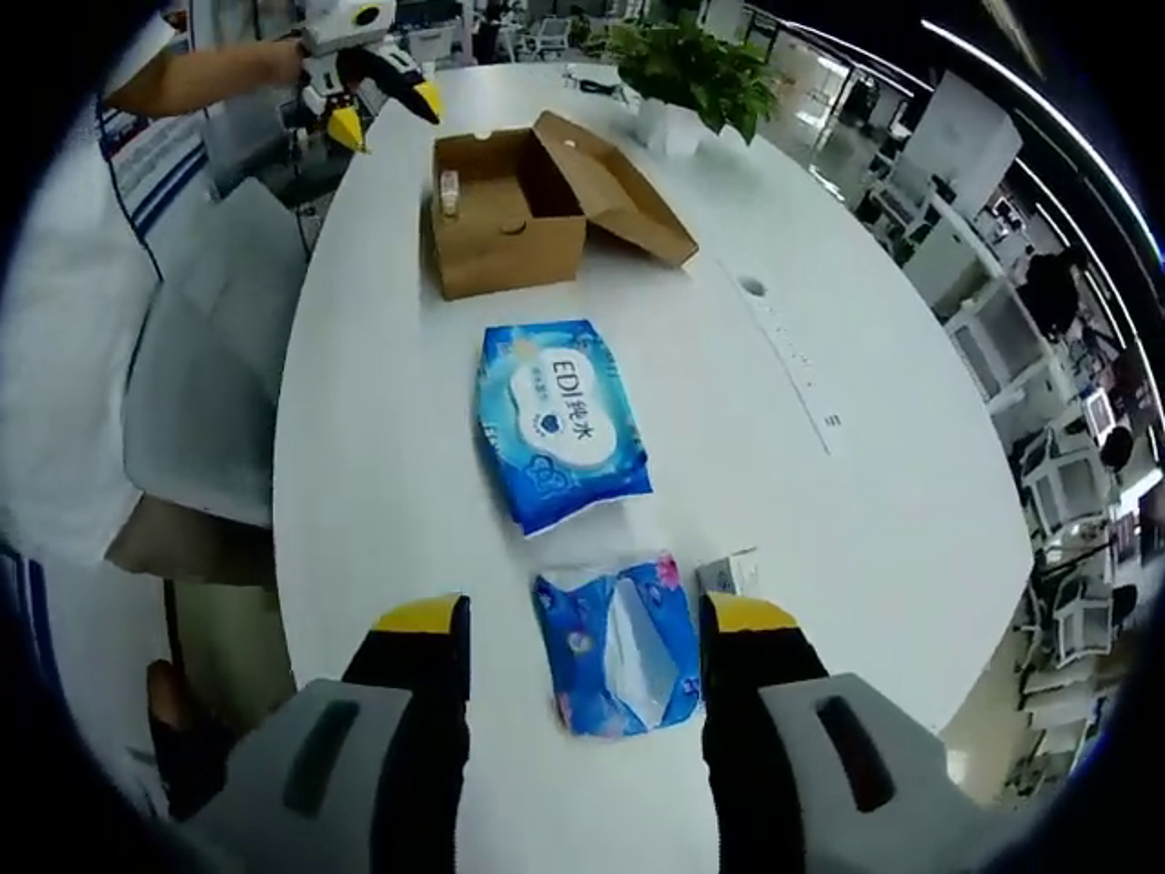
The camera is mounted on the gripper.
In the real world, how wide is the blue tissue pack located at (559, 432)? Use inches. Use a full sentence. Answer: To grasp the blue tissue pack located at (559, 432), the gripper must open about 4.6in.
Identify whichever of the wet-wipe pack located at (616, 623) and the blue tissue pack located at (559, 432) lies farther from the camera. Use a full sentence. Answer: Between the wet-wipe pack located at (616, 623) and the blue tissue pack located at (559, 432), the object deeper in the scene is the blue tissue pack.
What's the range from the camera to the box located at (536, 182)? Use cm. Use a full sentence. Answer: The box located at (536, 182) is at a depth of 47.9cm.
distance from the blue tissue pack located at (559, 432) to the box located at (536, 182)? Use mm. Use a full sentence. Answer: Between the blue tissue pack located at (559, 432) and the box located at (536, 182), the distance is 417mm.
